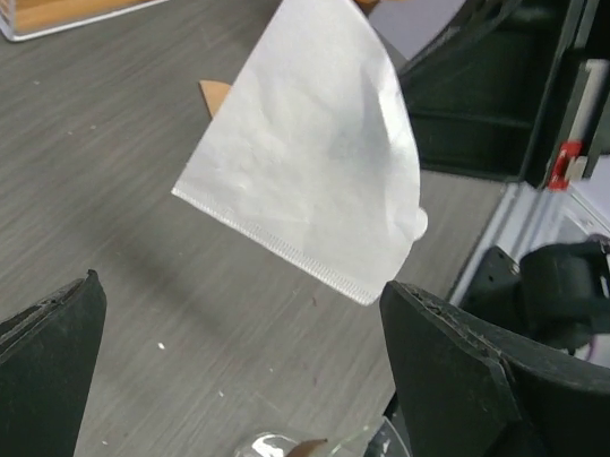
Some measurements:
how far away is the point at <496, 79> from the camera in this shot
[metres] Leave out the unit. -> 0.20
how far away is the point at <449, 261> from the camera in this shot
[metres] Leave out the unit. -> 0.57
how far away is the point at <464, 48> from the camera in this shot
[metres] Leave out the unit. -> 0.19
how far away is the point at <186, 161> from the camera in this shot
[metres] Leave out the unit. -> 0.46
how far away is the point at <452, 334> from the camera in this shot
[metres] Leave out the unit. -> 0.10
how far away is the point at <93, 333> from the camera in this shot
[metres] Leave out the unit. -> 0.13
